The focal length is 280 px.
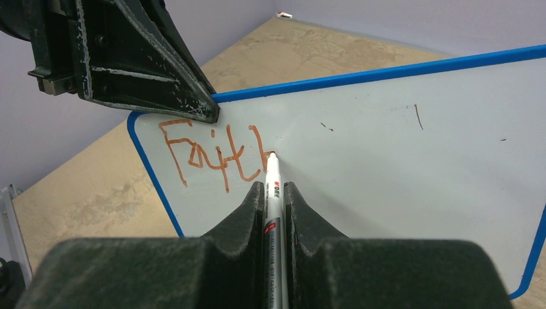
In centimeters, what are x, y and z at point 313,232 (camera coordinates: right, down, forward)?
(1.2, 2.5, 9.5)

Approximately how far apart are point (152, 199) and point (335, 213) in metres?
0.319

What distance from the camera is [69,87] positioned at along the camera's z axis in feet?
0.564

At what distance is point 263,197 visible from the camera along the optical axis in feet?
0.446

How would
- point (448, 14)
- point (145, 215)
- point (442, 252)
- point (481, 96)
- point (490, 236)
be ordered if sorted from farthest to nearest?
point (448, 14) → point (145, 215) → point (490, 236) → point (481, 96) → point (442, 252)

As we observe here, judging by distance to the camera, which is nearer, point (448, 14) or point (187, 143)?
point (187, 143)

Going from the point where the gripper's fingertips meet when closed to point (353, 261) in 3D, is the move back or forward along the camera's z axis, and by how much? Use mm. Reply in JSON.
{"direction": "back", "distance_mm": 109}

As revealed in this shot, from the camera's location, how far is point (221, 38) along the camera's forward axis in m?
0.699

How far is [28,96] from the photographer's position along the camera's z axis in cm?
48.8

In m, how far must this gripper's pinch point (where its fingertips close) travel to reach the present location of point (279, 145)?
0.065

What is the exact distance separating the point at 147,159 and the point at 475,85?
23.3cm

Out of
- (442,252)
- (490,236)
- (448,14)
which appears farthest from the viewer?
(448,14)

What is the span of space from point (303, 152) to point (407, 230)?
10.9 centimetres

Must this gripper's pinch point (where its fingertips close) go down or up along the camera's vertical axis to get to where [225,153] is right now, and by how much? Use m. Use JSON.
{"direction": "up", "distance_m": 0.030}

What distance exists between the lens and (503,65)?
0.492ft

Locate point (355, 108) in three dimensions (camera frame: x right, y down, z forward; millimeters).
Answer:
(50, -32, 180)

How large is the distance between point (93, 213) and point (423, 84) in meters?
0.491

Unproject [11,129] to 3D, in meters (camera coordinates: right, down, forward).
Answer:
(-0.476, -0.052, 0.493)

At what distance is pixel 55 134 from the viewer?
541 mm

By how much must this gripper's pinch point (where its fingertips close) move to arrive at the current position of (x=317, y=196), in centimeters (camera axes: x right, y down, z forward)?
(3.3, 0.4, 7.4)

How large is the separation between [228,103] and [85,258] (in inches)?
6.62

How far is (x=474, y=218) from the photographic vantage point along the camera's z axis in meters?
0.203

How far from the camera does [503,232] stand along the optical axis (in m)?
0.202

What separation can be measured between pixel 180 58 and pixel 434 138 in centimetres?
17.2

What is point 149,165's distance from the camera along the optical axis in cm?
22.8

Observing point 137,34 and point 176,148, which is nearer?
point 137,34

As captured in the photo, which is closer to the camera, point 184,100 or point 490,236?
point 184,100
